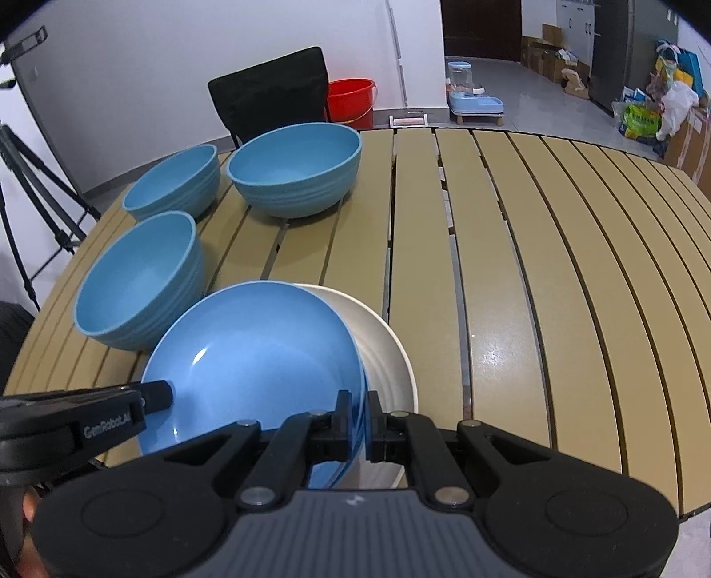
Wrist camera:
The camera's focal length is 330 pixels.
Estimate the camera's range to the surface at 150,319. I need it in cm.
21.2

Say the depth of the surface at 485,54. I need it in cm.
252.7

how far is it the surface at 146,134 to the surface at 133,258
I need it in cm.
210.8

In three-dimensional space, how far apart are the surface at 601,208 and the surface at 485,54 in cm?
373.0

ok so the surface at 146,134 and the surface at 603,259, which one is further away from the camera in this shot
surface at 146,134

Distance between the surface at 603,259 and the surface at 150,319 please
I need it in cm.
40.0

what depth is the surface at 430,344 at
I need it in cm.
23.5

